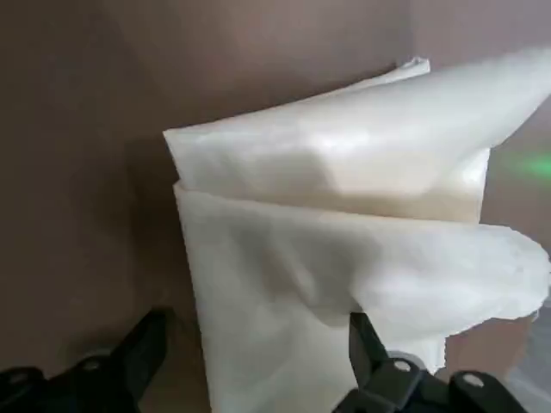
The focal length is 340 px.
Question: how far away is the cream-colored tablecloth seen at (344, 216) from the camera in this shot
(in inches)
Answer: 5.3

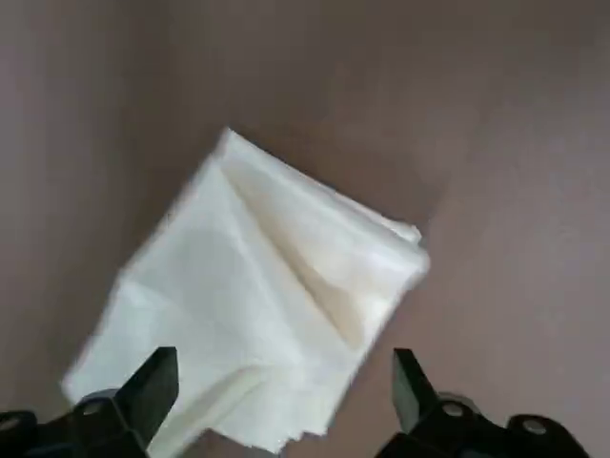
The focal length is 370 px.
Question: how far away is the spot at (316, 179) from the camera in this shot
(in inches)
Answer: 11.5

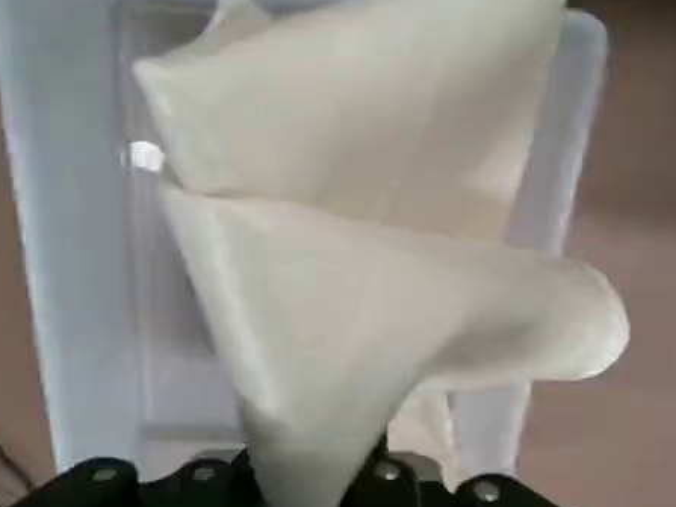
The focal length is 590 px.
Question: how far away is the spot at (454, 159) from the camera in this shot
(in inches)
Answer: 5.8

